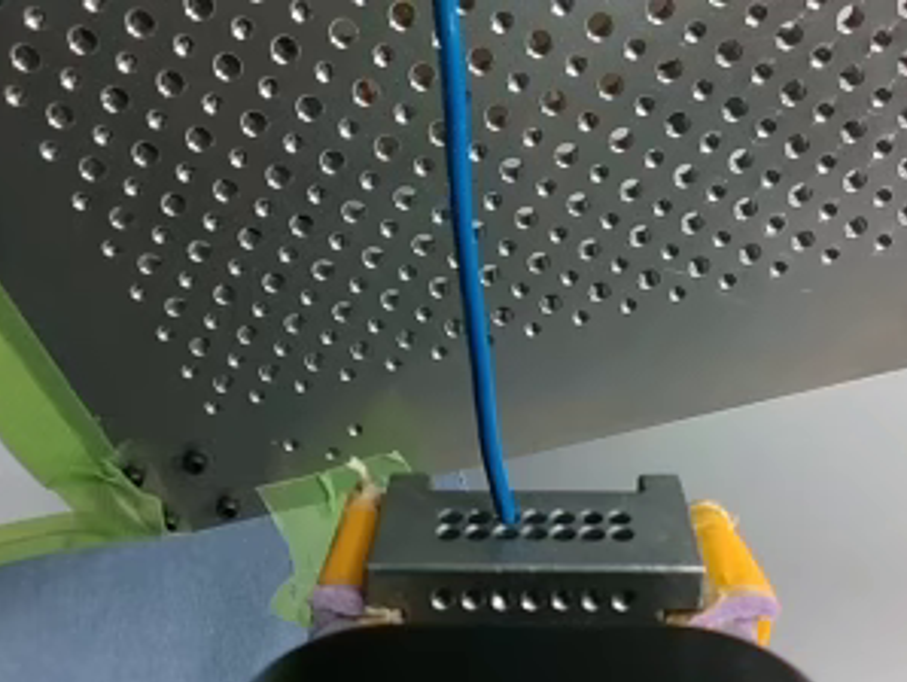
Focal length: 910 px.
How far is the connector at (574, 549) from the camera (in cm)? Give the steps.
True size: about 4.0 cm
Edge pixels: (369, 549), (698, 549)
Size in the image = 698 - 369 = 329 px
Depth = focal length * true size / size in the image = 910 * 4.0 / 329 = 11.1 cm
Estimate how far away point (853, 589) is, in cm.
51.0
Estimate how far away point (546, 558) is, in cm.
11.0
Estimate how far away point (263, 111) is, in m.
0.310
